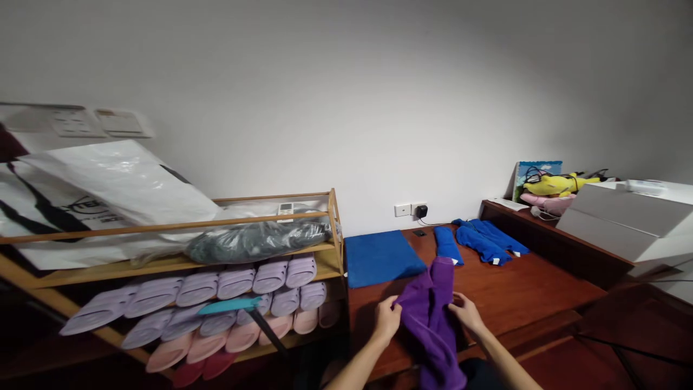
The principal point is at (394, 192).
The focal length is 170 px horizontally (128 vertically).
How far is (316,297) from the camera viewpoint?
0.707m

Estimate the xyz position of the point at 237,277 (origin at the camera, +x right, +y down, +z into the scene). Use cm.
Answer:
(-55.6, 39.8, 61.0)

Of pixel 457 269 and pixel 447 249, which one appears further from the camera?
pixel 447 249

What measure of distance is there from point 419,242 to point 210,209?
2.584 ft

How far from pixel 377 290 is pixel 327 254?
316 mm

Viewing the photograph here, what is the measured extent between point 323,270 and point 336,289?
190mm

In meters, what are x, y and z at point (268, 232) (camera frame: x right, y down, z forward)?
(-0.372, 0.154, 0.508)

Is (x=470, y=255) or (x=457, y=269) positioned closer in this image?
(x=457, y=269)

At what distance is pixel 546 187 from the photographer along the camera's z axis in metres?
0.834

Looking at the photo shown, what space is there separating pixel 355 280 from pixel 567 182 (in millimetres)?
1075

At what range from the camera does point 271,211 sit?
0.591 m

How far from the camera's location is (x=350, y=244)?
793mm

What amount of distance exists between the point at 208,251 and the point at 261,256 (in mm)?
132

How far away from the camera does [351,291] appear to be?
0.569m

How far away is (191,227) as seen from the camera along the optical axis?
19.31 inches

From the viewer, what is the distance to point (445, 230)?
898mm

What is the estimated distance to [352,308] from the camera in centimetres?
50.0

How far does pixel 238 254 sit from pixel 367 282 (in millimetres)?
403

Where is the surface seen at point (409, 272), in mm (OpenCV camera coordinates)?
(54, 377, 620)

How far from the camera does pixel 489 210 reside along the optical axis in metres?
1.083
